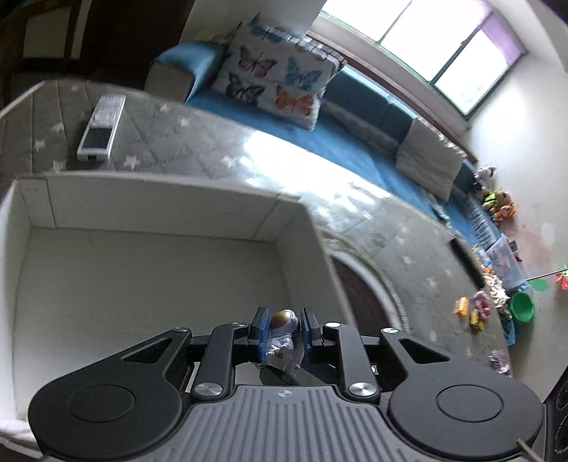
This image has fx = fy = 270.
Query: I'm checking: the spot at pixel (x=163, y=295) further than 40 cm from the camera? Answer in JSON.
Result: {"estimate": false}
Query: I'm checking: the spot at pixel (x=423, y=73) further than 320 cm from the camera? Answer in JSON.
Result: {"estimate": false}
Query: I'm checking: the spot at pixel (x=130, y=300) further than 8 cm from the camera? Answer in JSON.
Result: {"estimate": true}
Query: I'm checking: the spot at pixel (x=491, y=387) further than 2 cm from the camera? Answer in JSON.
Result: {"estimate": true}
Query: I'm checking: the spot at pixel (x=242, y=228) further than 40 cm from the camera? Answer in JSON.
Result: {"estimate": false}
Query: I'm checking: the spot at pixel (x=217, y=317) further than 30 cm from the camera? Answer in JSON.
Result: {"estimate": false}
